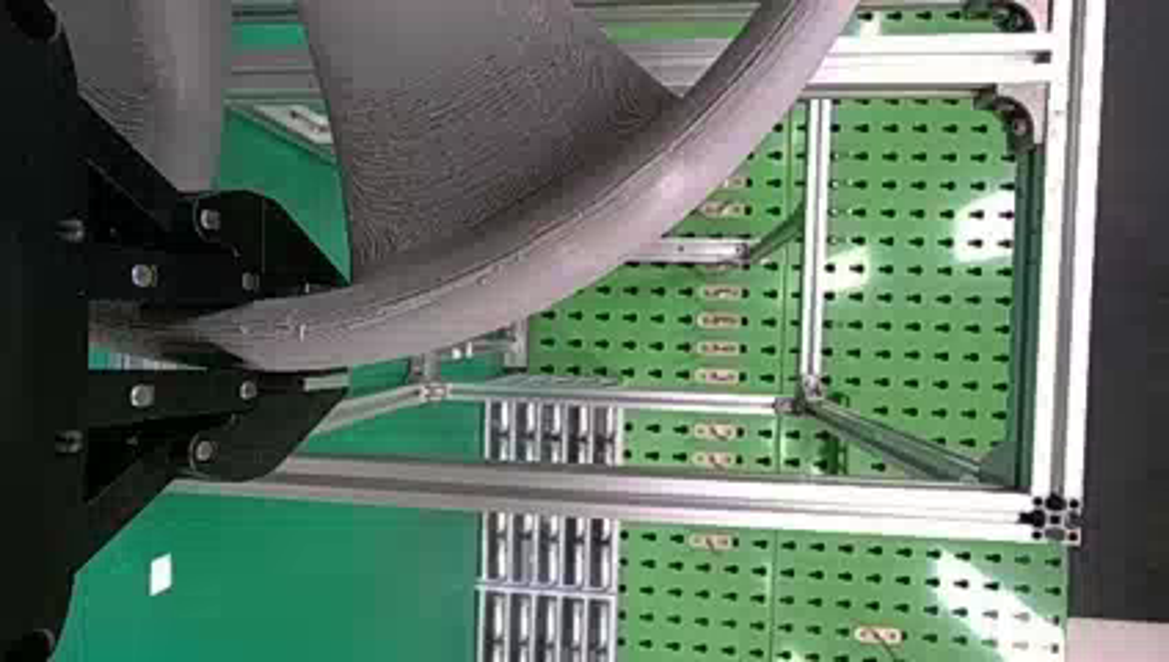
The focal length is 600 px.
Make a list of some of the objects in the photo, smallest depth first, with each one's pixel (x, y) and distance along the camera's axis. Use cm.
- metal rack: [1043, 78], 23.9 cm
- aluminum profile frame: [1057, 434], 24.3 cm
- aluminum profile frame: [886, 67], 24.6 cm
- aluminum profile frame: [536, 489], 26.7 cm
- aluminum profile frame: [820, 114], 61.6 cm
- metal rack: [547, 588], 94.6 cm
- green perforated metal panel: [919, 274], 103.8 cm

